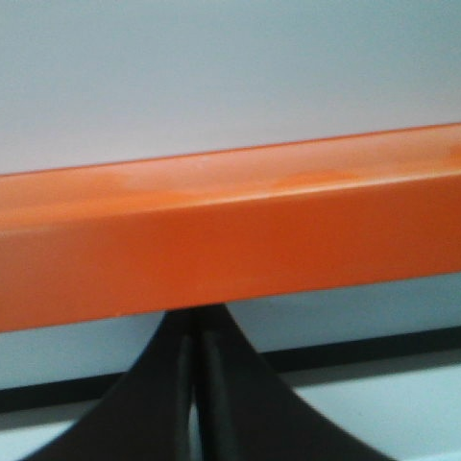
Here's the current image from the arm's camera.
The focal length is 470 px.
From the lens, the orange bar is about seventy-eight millimetres away.
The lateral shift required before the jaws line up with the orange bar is thirty millimetres to the left.
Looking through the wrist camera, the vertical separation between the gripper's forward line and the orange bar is thirty-seven millimetres up.
